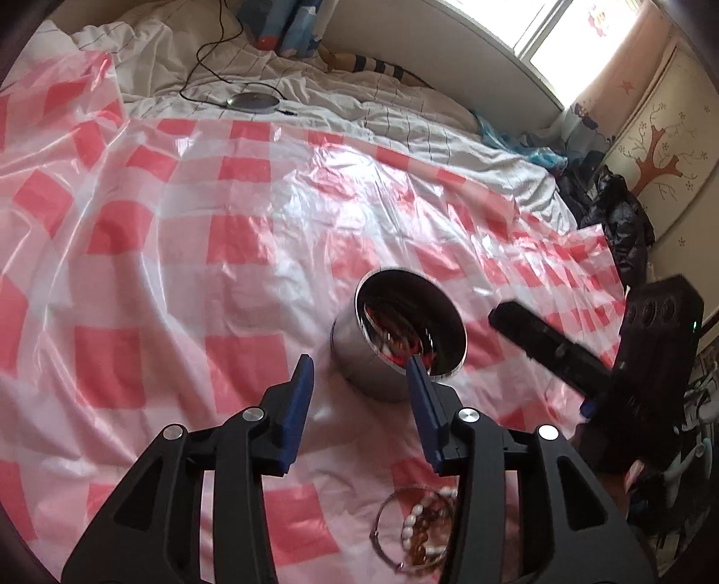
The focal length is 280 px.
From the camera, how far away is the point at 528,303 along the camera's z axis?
14.06 inches

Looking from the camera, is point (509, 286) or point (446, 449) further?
point (509, 286)

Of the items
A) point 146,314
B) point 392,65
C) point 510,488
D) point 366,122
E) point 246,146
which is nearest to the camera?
point 146,314

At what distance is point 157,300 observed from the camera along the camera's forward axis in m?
0.153

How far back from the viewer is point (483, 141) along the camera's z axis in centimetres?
79.9

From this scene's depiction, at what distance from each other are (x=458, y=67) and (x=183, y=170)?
3.505ft

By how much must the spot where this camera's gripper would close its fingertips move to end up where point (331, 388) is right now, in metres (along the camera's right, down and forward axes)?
(-0.018, 0.034, 0.059)

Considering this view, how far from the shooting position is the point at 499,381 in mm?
254

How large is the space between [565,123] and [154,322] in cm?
158.0

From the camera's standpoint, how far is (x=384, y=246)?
0.996 ft

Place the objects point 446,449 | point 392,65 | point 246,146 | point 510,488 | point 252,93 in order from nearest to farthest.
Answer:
point 446,449 < point 510,488 < point 246,146 < point 252,93 < point 392,65

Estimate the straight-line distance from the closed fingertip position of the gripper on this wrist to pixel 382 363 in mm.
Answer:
45

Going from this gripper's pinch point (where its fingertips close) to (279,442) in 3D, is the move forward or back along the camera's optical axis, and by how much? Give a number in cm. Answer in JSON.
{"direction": "back", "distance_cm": 6.1}

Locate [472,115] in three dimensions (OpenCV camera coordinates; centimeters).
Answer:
(43.5, -66.7, 82.6)

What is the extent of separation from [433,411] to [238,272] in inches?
6.76

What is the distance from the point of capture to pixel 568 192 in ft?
2.760

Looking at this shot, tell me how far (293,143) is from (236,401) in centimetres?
32.6

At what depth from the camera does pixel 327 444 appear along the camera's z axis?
16.7 cm

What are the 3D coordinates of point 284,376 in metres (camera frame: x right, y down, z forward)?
(-0.049, 0.057, 0.177)

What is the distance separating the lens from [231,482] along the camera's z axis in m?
0.048

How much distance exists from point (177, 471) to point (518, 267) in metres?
0.503

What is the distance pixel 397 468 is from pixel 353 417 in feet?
0.172

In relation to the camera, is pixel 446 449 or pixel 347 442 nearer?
pixel 446 449

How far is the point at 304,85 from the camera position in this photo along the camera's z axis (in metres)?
0.508

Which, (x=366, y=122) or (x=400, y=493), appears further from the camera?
(x=366, y=122)

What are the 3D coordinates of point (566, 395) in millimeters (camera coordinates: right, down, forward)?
(294, 145, 284)

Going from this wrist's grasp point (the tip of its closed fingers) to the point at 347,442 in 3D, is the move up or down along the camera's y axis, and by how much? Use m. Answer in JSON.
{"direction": "down", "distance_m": 0.069}
